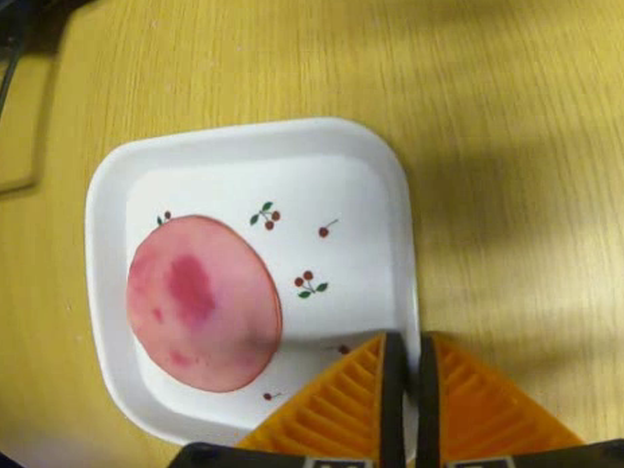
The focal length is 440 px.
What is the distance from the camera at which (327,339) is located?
179mm

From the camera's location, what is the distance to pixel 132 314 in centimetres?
21.6

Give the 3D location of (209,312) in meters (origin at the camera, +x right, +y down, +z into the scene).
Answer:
(-0.048, 0.042, 0.197)

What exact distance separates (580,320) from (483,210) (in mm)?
65

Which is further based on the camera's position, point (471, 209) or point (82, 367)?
point (82, 367)

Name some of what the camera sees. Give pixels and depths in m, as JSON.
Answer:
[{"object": "round wooden table", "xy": [623, 133], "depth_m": 0.135}, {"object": "white square plate", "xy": [339, 188], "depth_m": 0.177}]

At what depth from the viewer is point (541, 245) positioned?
0.495ft

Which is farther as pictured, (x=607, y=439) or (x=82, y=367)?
(x=82, y=367)

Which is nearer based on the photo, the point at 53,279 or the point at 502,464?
the point at 502,464

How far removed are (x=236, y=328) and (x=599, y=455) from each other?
6.13 inches

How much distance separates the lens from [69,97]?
0.817 ft

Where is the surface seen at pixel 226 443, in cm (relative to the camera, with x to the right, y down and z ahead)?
(-4.6, 11.4, 18.6)

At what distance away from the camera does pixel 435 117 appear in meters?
0.163

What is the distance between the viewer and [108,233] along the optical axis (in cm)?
21.2

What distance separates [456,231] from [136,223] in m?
0.155

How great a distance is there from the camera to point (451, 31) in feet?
0.518

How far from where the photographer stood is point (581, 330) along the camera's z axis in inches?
5.73

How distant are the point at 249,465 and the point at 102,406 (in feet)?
0.747
